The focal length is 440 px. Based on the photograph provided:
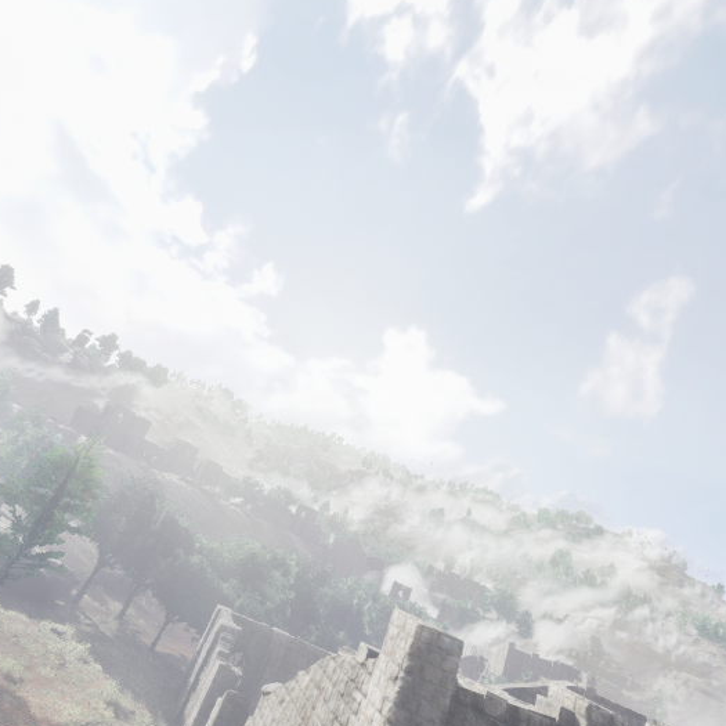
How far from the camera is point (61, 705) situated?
2247 cm

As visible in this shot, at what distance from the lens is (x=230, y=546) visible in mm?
45483

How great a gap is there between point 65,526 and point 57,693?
902 cm

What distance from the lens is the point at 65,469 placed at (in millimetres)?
28052

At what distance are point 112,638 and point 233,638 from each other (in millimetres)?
14250

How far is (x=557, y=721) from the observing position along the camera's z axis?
34.5 ft

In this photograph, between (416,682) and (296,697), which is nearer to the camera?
(416,682)

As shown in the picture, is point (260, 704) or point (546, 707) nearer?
point (546, 707)

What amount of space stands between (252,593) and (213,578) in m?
6.41

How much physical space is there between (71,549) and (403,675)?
2471 inches

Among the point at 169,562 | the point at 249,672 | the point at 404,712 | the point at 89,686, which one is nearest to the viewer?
the point at 404,712

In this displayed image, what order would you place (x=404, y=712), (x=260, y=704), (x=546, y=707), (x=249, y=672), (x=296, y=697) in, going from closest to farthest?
(x=404, y=712) < (x=546, y=707) < (x=296, y=697) < (x=260, y=704) < (x=249, y=672)

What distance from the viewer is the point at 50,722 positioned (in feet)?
68.6

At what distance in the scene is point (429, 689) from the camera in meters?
9.43

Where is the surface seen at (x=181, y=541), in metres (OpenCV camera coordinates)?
(-18.08, 18.00, 42.94)

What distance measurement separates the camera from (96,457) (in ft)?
94.7

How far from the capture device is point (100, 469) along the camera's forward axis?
28967 millimetres

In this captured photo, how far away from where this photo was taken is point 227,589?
132 feet

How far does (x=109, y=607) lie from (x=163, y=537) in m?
10.8

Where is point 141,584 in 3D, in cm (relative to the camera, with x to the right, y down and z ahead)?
(-2211, 2231, 4278)

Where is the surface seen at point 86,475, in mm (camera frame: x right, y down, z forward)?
(-18170, 7516, 28368)

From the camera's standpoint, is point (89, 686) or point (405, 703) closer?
point (405, 703)

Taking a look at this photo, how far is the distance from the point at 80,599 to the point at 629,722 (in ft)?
139
